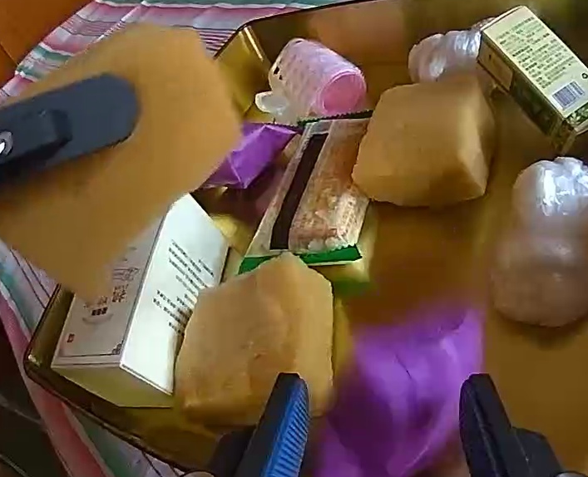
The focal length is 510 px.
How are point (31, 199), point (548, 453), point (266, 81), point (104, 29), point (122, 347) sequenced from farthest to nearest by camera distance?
1. point (104, 29)
2. point (266, 81)
3. point (122, 347)
4. point (31, 199)
5. point (548, 453)

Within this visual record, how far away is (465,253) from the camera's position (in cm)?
22.1

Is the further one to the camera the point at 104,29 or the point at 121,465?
the point at 104,29

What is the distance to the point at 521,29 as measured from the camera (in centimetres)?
21.5

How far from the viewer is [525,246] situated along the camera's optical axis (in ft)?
0.58

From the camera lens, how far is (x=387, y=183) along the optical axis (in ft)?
0.76

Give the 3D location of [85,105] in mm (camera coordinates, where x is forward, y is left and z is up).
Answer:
(119, 53, 33)

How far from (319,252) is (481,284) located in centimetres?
7.4

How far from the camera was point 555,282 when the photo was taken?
0.17m

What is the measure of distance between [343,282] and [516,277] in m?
0.08

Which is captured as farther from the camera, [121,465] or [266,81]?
[266,81]

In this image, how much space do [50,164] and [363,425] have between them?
0.11 m

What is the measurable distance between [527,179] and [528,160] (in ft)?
0.21

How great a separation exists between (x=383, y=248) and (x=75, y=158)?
16.0cm

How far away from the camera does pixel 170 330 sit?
0.723 ft

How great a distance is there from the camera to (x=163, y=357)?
21.2 cm

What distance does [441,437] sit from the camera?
13.4 cm

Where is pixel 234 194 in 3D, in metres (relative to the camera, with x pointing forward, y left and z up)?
(0.313, 0.037, 0.027)

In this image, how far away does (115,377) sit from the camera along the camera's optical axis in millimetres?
202

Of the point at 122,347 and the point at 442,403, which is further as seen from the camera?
the point at 122,347

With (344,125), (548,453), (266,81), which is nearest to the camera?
(548,453)

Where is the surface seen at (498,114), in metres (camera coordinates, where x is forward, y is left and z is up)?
(0.259, -0.111, 0.070)

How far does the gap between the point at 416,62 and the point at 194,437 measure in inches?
8.97
